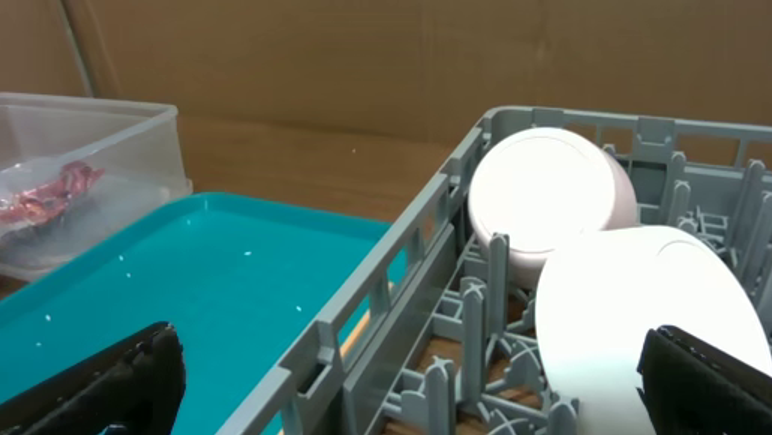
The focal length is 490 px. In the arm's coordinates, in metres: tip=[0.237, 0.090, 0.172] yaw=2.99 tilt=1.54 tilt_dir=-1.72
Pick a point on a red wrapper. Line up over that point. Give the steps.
Red wrapper: at (38, 194)
Spot straight below the gripper: below the picture
Offset right in the picture: about -0.312 m
Offset up in the picture: about 0.275 m
Picture right, in the arm's axes = (cos(yaw), sin(yaw)) = (cos(2.99), sin(2.99)) = (-0.989, 0.151)
Picture up, in the arm's axes = (-sin(yaw), cos(yaw)) = (-0.151, -0.989)
Move = offset right * picture right + offset up * picture up = -0.312 * (-0.989, 0.151) + 0.275 * (-0.151, -0.989) = (0.267, -0.319) m
New position = tip + move = (0.237, 0.090) + (0.267, -0.319) = (0.504, -0.229) m
Length of the move = sqrt(0.267^2 + (-0.319)^2) = 0.416 m
Lined up to begin with (within 0.02 m)? 0.416 >= 0.02, so no
